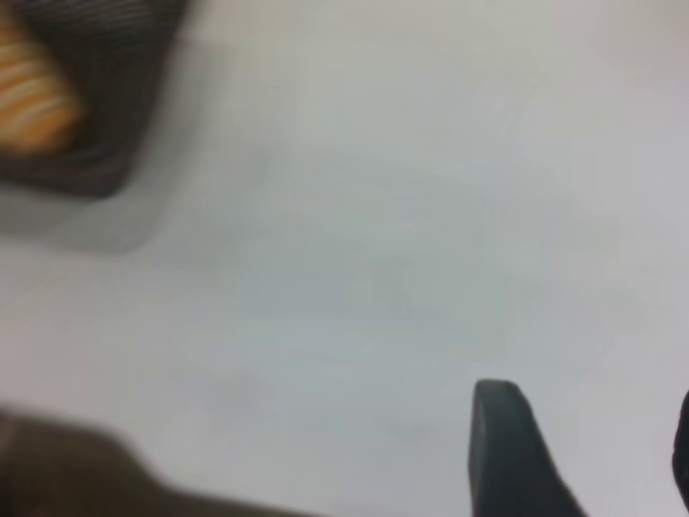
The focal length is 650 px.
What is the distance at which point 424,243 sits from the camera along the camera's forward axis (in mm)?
485

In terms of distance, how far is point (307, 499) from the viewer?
402 millimetres

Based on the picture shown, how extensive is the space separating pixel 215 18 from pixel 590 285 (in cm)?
37.7

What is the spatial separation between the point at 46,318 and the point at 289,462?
18.9 centimetres

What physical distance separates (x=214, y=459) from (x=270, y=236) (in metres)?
0.16

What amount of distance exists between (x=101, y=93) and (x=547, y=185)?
35.1 cm

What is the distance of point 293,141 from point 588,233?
0.24 metres

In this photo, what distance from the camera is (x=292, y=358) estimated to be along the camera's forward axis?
0.44 metres

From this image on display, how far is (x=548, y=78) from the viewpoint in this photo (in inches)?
22.08

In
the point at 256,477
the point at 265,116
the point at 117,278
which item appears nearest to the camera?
the point at 256,477

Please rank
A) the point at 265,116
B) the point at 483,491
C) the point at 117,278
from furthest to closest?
1. the point at 265,116
2. the point at 117,278
3. the point at 483,491

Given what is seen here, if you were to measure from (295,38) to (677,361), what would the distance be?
39.0 centimetres

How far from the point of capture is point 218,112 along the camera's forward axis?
525mm

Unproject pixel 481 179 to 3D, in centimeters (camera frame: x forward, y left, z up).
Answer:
(51.2, -11.2, 6.6)

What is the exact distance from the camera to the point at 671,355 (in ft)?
1.50

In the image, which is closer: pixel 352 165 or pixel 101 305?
pixel 101 305

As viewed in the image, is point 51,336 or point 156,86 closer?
point 51,336

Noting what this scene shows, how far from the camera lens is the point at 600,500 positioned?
41.1 centimetres

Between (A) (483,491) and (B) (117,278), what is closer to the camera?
(A) (483,491)

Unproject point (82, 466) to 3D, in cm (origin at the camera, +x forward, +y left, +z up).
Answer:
(40.2, 15.6, -12.4)

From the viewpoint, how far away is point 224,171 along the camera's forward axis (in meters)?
0.50

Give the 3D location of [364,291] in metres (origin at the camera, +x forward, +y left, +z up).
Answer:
(0.465, -0.018, -0.020)

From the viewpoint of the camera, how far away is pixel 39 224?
0.47 meters
